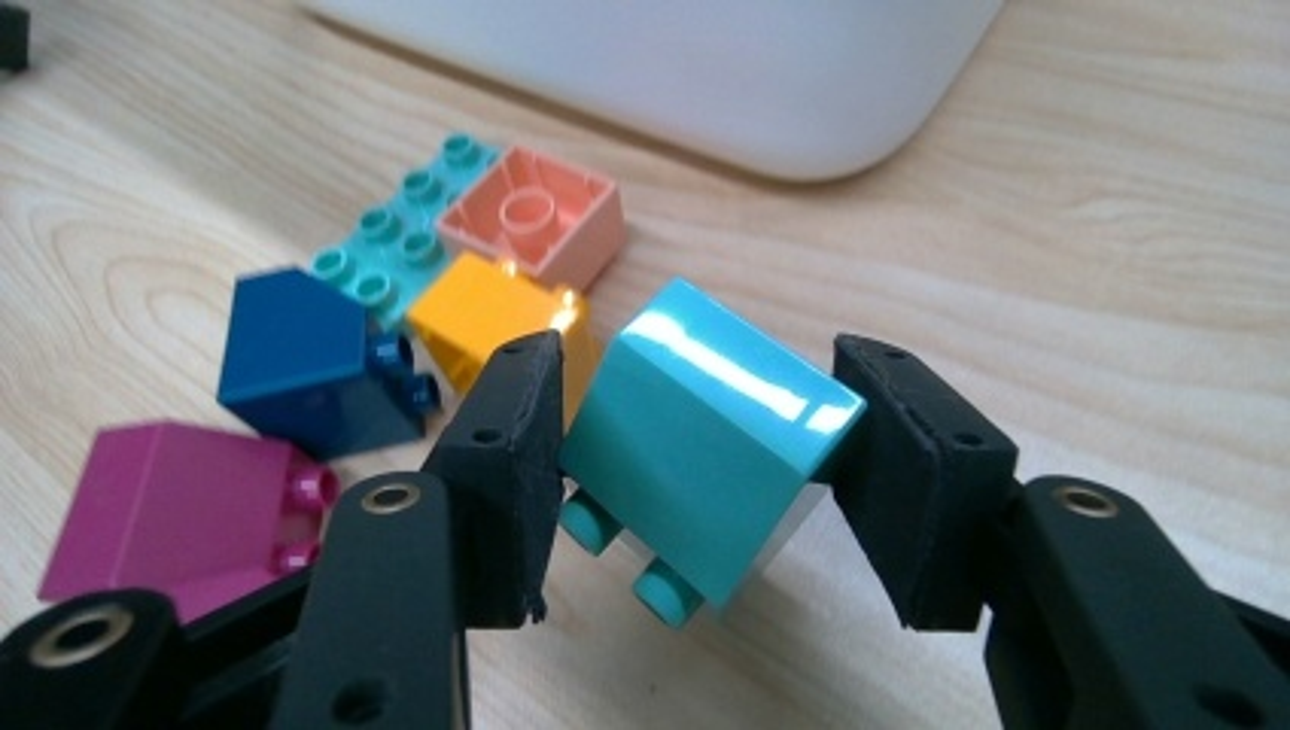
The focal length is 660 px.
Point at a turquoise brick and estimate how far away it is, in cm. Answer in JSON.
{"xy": [716, 436], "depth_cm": 8.4}
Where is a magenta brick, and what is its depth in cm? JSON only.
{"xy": [181, 509], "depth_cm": 11.7}
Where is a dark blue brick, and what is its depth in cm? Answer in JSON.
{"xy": [311, 357], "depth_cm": 12.7}
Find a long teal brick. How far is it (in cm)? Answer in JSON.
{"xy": [400, 253], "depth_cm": 16.8}
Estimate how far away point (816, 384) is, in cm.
8.5
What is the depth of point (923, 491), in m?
0.074
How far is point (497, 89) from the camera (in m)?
0.216
